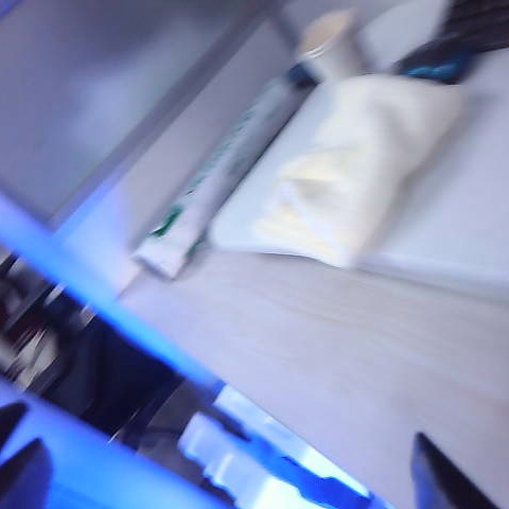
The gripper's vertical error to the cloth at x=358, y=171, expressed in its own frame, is 78 millimeters down.
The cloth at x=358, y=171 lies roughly 354 millimeters from the fingertips.
